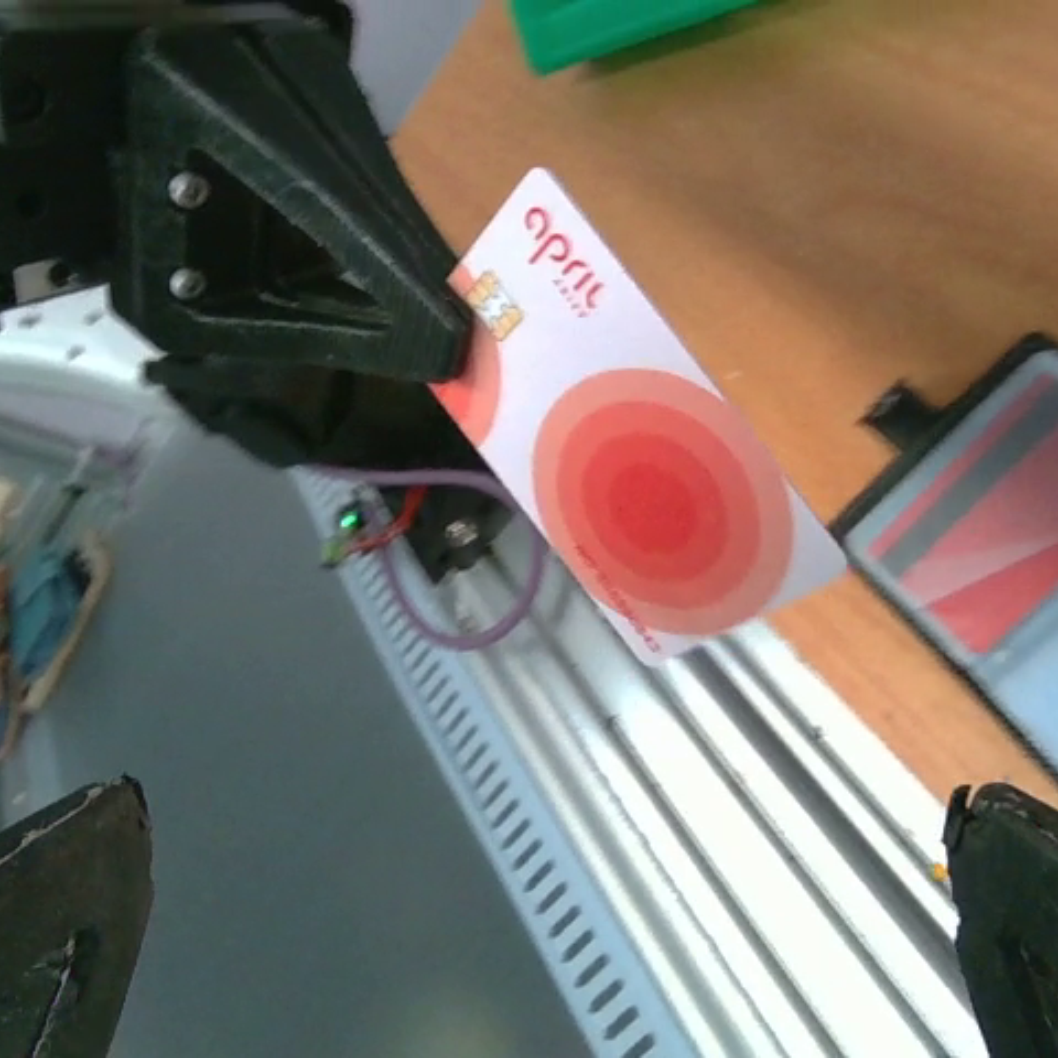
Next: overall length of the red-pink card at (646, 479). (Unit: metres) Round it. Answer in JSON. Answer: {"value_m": 0.08}
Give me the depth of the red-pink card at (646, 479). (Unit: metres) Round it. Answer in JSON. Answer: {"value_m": 0.16}
